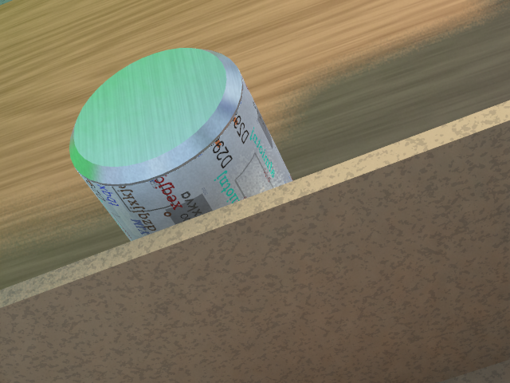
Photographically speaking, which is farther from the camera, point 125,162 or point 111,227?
point 111,227

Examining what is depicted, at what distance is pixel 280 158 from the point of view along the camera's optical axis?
0.970 ft

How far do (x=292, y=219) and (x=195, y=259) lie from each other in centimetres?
3.1

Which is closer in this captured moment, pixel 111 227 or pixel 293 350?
pixel 293 350

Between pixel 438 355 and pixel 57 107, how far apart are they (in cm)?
33.3

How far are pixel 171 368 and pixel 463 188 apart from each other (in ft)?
0.374

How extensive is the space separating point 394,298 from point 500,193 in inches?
2.01

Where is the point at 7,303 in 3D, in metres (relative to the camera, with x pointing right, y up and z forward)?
(-0.073, -0.033, 0.233)

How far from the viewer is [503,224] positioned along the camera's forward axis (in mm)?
238

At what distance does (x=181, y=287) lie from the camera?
237mm

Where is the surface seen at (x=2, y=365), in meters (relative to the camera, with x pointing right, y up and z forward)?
(-0.081, -0.056, 0.252)

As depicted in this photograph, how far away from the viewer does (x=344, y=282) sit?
9.71 inches

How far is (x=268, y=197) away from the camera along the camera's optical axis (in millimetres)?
222

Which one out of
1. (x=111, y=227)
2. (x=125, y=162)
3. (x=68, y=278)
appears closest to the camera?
(x=68, y=278)

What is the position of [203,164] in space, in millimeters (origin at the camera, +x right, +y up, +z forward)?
(-17, 9, 253)

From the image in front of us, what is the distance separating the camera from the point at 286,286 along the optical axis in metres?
0.244

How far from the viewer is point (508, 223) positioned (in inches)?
9.36

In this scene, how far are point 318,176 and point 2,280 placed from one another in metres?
0.264

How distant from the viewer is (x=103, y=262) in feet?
0.753

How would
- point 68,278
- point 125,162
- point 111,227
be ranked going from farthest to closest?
1. point 111,227
2. point 125,162
3. point 68,278

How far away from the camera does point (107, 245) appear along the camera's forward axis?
41.7 cm

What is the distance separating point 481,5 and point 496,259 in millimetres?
230

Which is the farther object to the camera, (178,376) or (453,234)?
(178,376)
